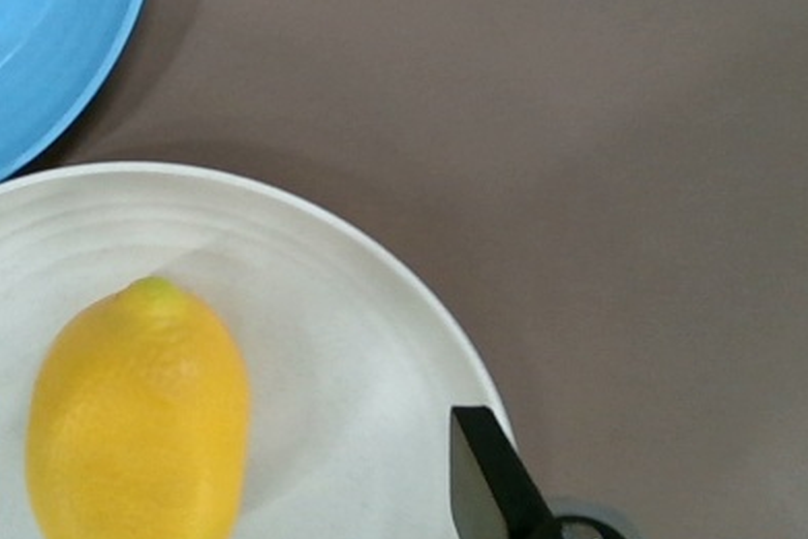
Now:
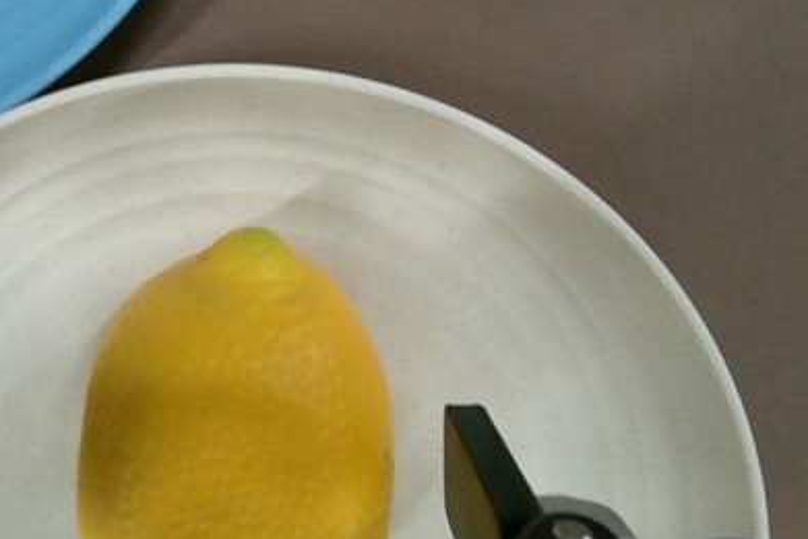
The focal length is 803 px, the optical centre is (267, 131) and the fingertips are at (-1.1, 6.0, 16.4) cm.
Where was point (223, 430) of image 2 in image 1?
[122, 422]
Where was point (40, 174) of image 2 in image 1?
[11, 228]
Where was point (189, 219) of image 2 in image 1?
[120, 263]
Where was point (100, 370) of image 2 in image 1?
[43, 375]
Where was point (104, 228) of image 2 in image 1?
[58, 267]
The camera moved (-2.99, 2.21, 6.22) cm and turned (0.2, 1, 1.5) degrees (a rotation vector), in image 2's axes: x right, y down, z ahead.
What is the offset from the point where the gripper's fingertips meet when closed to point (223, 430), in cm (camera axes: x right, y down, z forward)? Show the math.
In image 1: (122, 422)
Lens distortion: small
With the camera's turn undone = (122, 422) rotated by (-0.2, -1, -1.5) degrees = (115, 430)
Parallax in x = 115 - 223 = -108 px
Pixels from centre = 115 - 267 = -152 px
Depth = (focal length × move right - pixels from centre × move ahead) / parallax = (803 × (-2.99) - (-152) × 6.22) / (-108) = (-2400.97 - (-945.44)) / (-108) = -1455.53 / (-108) = 13.5 cm
Right of the camera = (x - centre x) × depth / focal length = (223 - 267) × 13.5 / 803 = -0.7 cm
Down from the camera = (y - centre y) × depth / focal length = (430 - 131) × 13.5 / 803 = 5.0 cm
From the fingertips = (right, down, depth) - fingertips = (-0.7, 5.0, 13.5) - (-1.1, 6.0, 16.4) = (0.4, -1.0, -2.9) cm
Is that point where the fingertips would close? maybe
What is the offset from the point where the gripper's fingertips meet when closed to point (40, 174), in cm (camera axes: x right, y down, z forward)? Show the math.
In image 1: (11, 228)
Lens distortion: small
With the camera's turn undone = (11, 228) rotated by (-0.2, -1, -1.5) degrees = (-2, 238)
Parallax in y = 238 - 174 = 64 px
Pixels from centre = 238 - 131 = 107 px
Depth = (focal length × move down - pixels from centre × move ahead) / parallax = (803 × 2.21 - 107 × 6.22) / 64 = (1774.63 - 665.54) / 64 = 1109.09 / 64 = 17.3 cm
Right of the camera = (x - centre x) × depth / focal length = (40 - 267) × 17.3 / 803 = -4.9 cm
Down from the camera = (y - centre y) × depth / focal length = (174 - 131) × 17.3 / 803 = 0.9 cm
From the fingertips = (right, down, depth) - fingertips = (-4.9, 0.9, 17.3) - (-1.1, 6.0, 16.4) = (-3.8, -5.1, 0.9) cm
Is that point where the fingertips would close? no
